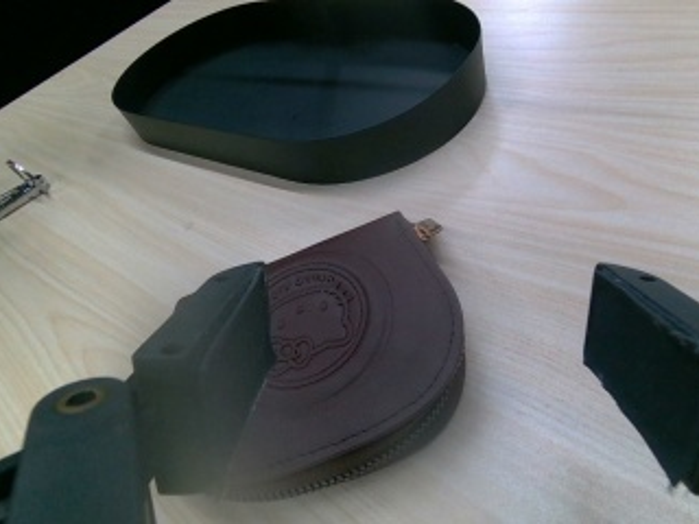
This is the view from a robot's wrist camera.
dist the brown round leather zip pouch at x=363, y=350 to the carabiner at x=14, y=195 (centimetres): 34
measured distance the point at x=186, y=258 to the point at x=140, y=201 (centimetres): 8
nearest to cam (the brown round leather zip pouch at x=363, y=350|the point at x=636, y=354): point at x=636, y=354
the point at x=140, y=201 distance from lens (centimetres): 31
Euclidean distance the point at x=638, y=68 to the point at x=628, y=457 (centimetres): 21
